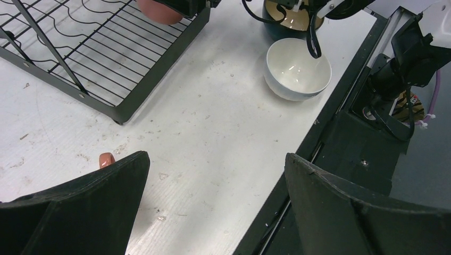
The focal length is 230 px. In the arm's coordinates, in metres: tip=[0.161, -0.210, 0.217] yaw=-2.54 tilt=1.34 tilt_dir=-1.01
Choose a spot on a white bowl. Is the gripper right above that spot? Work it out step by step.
White bowl: pixel (298, 74)
Spot straight below the gripper: (198, 202)
Offset right in the image ~ 0.171 m
Offset up in the image ~ 0.235 m
Image right, in the arm's axes = (cos(yaw), sin(yaw)) = (cos(-2.54), sin(-2.54)) = (-0.824, -0.566)
Image up, in the arm's axes = (-sin(yaw), cos(yaw)) = (0.566, -0.824)
Move = offset right * image right + offset up * image up = 0.171 * (-0.824, -0.566) + 0.235 * (0.566, -0.824) = (-0.008, -0.290) m
Target = tip + move = (0.161, -0.210) + (-0.008, -0.290) = (0.153, -0.500) m
Length of the move = sqrt((-0.008)**2 + (-0.290)**2) = 0.290 m
Lined up (within 0.02 m)? 0.290 >= 0.02, so no
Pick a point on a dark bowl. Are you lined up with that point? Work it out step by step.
Dark bowl: pixel (292, 28)
Spot straight below the gripper: (198, 202)
Offset right in the image ~ 0.149 m
Offset up in the image ~ 0.302 m
Image right, in the arm's axes = (cos(yaw), sin(yaw)) = (cos(-2.54), sin(-2.54)) = (-0.824, -0.566)
Image up, in the arm's axes = (-sin(yaw), cos(yaw)) = (0.566, -0.824)
Move = offset right * image right + offset up * image up = 0.149 * (-0.824, -0.566) + 0.302 * (0.566, -0.824) = (0.048, -0.333) m
Target = tip + move = (0.161, -0.210) + (0.048, -0.333) = (0.209, -0.543) m
Length of the move = sqrt(0.048**2 + (-0.333)**2) = 0.336 m
Lined up (within 0.02 m)? 0.336 >= 0.02, so no
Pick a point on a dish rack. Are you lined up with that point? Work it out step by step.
Dish rack: pixel (86, 43)
Spot straight below the gripper: (198, 202)
Offset right in the image ~ -0.224 m
Offset up in the image ~ 0.275 m
Image right, in the arm's axes = (cos(yaw), sin(yaw)) = (cos(-2.54), sin(-2.54)) = (-0.824, -0.566)
Image up, in the arm's axes = (-sin(yaw), cos(yaw)) = (0.566, -0.824)
Move = offset right * image right + offset up * image up = -0.224 * (-0.824, -0.566) + 0.275 * (0.566, -0.824) = (0.340, -0.100) m
Target = tip + move = (0.161, -0.210) + (0.340, -0.100) = (0.501, -0.310) m
Length of the move = sqrt(0.340**2 + (-0.100)**2) = 0.354 m
Lined up (within 0.02 m)? 0.354 >= 0.02, so no
